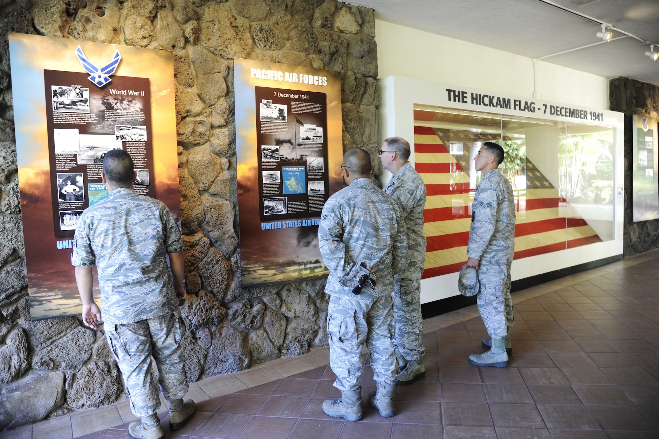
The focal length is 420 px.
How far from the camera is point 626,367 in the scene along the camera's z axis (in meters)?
3.32

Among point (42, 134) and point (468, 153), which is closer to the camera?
point (42, 134)

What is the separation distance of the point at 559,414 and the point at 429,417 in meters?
0.82

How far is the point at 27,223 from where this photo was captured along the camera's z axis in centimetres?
271

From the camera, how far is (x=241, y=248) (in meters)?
3.47

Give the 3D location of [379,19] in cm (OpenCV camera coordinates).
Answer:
(55, -221, 459)

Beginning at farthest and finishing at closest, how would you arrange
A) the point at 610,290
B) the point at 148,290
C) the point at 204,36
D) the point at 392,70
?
the point at 610,290
the point at 392,70
the point at 204,36
the point at 148,290

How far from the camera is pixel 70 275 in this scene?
2.86 m

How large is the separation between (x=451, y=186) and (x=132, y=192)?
387 cm

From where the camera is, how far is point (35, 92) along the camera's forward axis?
2.71m

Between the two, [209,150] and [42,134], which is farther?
[209,150]

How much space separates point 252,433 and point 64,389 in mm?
1421

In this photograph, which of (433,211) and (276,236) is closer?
(276,236)

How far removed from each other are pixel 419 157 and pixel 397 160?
66.4 inches

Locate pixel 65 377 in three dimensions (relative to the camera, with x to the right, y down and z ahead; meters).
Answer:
(-1.85, 1.10, 2.90)

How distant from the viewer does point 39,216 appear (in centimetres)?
274

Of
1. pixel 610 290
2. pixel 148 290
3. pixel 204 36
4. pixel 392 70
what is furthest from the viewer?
pixel 610 290

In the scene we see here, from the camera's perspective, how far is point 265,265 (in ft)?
11.7

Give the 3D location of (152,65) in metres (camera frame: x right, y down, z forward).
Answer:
(-1.31, -1.13, 3.06)

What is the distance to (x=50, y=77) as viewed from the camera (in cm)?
274

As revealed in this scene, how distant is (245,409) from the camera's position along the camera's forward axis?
113 inches

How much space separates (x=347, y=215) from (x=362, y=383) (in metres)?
1.45

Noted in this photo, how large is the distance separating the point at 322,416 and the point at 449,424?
80cm
